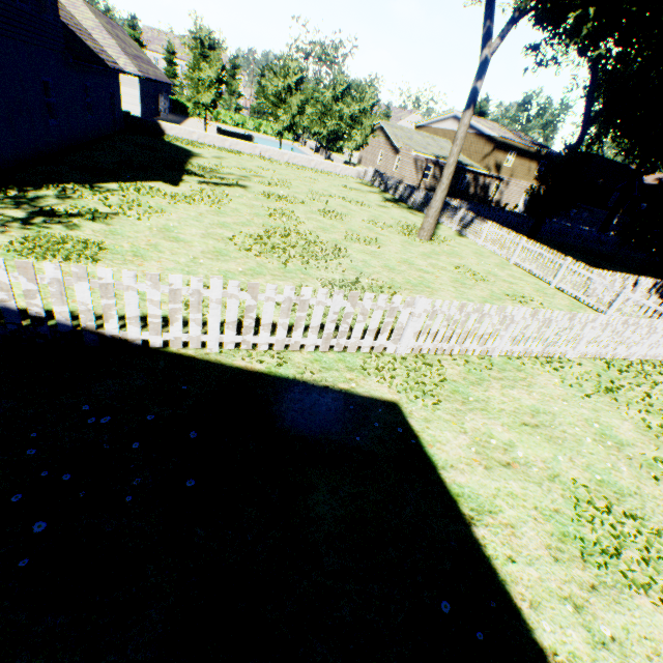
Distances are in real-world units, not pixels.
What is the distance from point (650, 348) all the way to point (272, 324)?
33.8ft

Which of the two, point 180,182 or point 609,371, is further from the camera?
point 180,182

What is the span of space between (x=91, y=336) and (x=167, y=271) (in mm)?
2973

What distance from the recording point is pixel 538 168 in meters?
43.4

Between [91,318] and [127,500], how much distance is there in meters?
2.66

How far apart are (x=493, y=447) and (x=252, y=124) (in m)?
62.6

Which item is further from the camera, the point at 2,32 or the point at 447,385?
the point at 2,32

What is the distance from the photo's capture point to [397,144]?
122ft

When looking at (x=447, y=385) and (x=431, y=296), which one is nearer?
(x=447, y=385)

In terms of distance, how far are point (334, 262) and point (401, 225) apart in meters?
9.03

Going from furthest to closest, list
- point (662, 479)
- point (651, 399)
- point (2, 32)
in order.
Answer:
point (2, 32) → point (651, 399) → point (662, 479)

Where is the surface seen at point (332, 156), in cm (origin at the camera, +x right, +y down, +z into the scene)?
(6, -2157, 4097)

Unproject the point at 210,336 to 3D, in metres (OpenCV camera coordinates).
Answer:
(-1.90, 0.07, 5.23)

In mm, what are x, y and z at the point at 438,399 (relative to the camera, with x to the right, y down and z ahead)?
(1823, 1154, 5637)

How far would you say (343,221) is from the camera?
15.5 metres

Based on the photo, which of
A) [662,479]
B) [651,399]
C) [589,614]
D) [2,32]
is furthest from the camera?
[2,32]

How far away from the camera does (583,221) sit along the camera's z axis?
50344 mm

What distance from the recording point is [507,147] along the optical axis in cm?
3781

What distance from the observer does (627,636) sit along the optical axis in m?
3.25

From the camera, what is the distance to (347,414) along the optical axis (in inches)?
193

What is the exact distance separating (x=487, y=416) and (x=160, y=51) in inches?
3903

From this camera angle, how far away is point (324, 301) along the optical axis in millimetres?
5445

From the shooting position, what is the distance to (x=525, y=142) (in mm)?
39094
